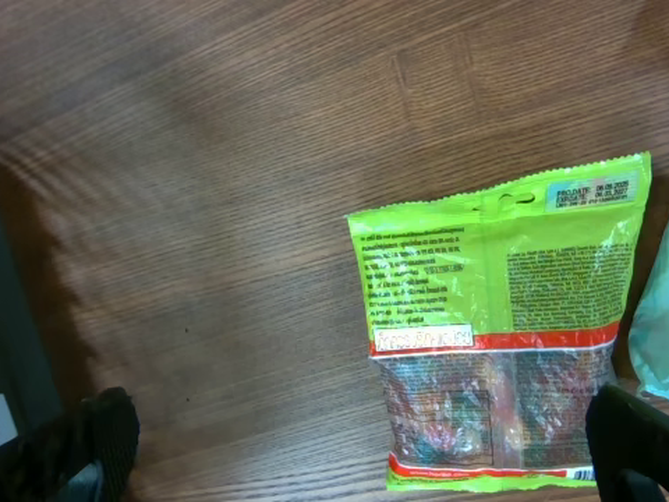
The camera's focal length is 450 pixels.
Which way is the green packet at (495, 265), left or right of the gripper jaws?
right
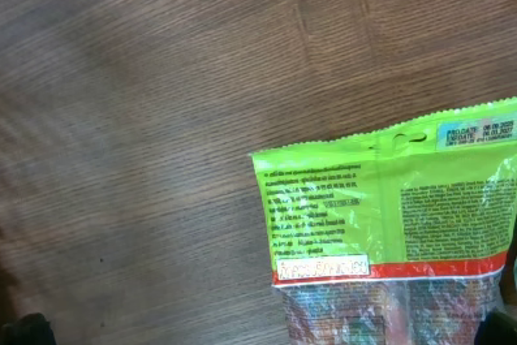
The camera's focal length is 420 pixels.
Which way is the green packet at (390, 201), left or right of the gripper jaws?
right
